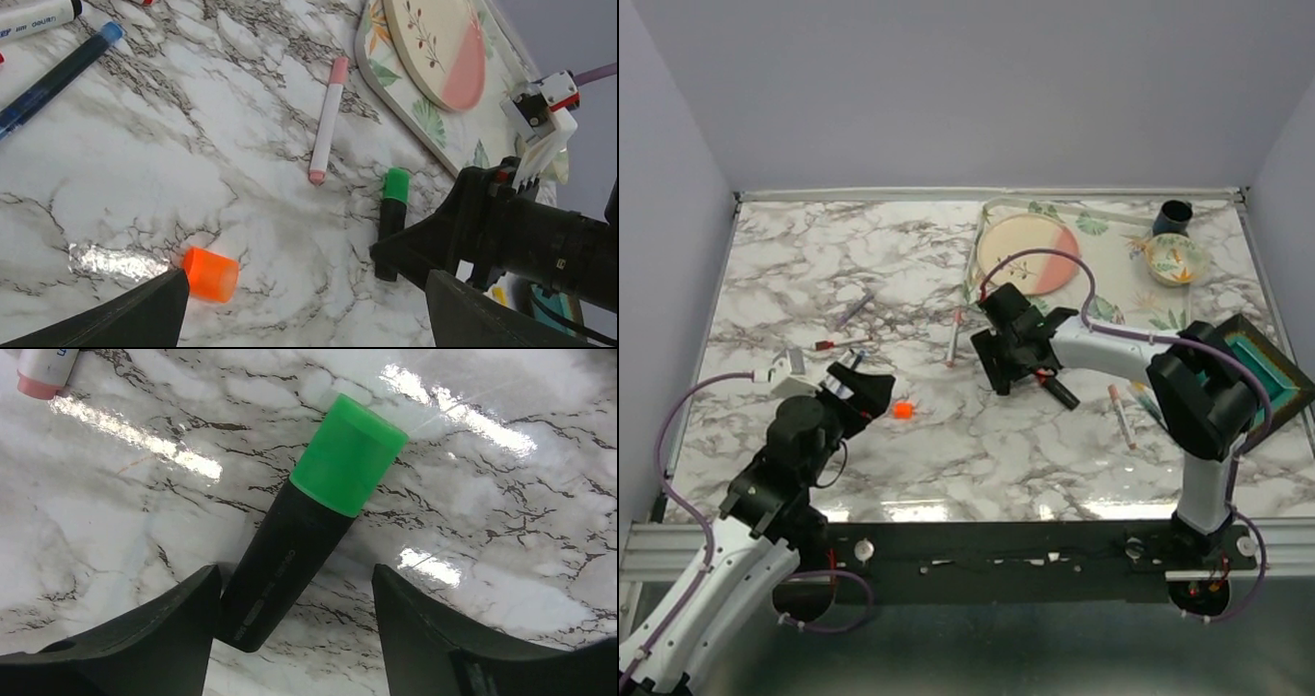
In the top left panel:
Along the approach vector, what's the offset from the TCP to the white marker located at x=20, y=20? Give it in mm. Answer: Roughly 124 mm ahead of the tips.
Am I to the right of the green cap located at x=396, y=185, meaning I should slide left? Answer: no
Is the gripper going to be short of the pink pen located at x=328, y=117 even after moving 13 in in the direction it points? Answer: no
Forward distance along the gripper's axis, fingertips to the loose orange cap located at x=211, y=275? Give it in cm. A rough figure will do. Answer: Looks like 6 cm.
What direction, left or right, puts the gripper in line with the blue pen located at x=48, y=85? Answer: Left, that's it.
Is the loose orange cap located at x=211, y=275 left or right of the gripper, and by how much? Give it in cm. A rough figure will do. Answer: 6 cm left to line up with the loose orange cap located at x=211, y=275.
